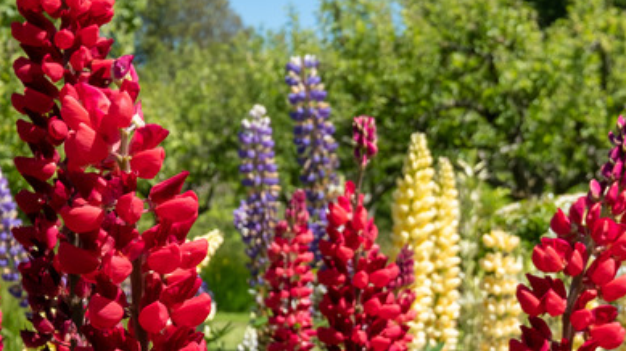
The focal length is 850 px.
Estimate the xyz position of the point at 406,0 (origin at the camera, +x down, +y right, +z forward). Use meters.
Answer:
(-3.15, 1.69, 15.74)

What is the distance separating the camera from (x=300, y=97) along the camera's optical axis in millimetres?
6110

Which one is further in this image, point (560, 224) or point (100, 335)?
point (560, 224)

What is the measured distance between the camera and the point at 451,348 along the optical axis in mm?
3839

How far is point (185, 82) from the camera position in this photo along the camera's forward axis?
21455 mm

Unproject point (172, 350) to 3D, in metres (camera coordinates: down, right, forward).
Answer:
(0.21, -0.17, 1.00)

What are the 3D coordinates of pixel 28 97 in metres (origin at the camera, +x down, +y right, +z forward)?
(-0.13, -0.47, 1.39)

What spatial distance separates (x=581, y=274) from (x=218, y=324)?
3.14 m

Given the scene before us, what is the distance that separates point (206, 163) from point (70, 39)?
52.1ft

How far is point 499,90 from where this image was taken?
505 inches

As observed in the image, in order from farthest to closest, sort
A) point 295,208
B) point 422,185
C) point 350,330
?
point 422,185 > point 295,208 > point 350,330

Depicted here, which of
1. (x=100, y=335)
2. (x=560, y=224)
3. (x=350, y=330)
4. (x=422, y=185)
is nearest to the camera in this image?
(x=100, y=335)

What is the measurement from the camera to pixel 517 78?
12667mm

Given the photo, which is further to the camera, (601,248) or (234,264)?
(234,264)

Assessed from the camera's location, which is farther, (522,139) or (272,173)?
(522,139)

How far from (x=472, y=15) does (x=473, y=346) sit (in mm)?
10866

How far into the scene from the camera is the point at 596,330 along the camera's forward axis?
1.41 meters

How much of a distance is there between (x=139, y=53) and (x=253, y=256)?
37.5m

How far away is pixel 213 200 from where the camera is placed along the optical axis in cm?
2315

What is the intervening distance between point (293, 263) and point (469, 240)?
1.63 metres

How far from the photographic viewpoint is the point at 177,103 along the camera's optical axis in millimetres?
19099

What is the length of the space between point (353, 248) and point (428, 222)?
153 centimetres

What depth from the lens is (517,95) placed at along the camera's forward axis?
1307cm
